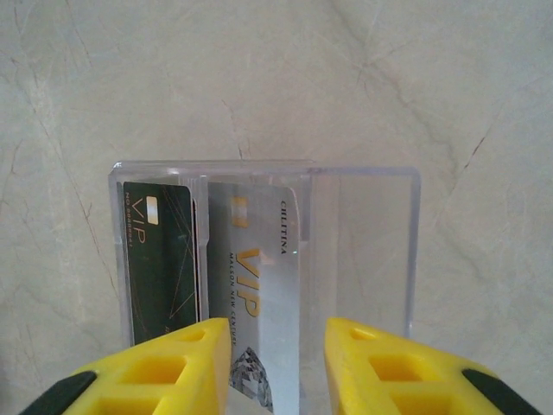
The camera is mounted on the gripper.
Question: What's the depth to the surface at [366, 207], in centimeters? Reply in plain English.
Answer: About 16.6 centimetres from the camera.

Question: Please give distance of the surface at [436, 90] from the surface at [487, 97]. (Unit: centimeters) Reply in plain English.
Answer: It's about 2.5 centimetres.

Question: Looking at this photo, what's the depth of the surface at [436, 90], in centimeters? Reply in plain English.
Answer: Somewhere near 15.9 centimetres.

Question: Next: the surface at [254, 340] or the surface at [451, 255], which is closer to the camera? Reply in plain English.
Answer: the surface at [254, 340]

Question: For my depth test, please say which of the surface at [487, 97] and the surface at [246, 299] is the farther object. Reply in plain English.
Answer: The surface at [487, 97], by depth.

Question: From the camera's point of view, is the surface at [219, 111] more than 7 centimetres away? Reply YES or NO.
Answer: YES

